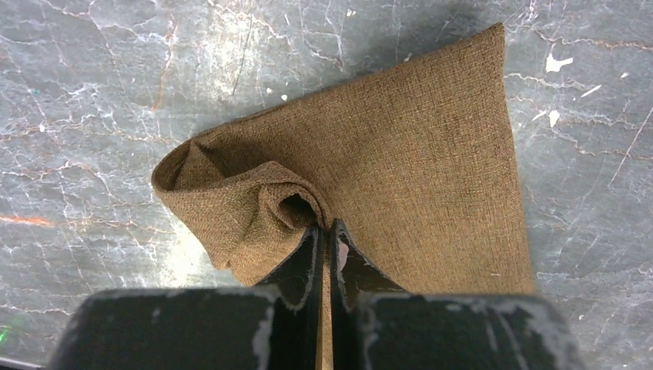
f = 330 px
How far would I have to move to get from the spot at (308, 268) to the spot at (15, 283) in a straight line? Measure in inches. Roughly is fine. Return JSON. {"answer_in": 10}
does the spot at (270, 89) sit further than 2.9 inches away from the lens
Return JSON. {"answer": true}
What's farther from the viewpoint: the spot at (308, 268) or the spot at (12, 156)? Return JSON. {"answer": "spot at (12, 156)"}
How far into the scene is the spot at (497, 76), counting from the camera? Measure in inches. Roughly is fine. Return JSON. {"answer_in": 5}
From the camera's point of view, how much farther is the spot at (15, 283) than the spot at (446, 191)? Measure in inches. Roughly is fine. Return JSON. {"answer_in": 2}
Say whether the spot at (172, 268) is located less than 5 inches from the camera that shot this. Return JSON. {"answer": false}
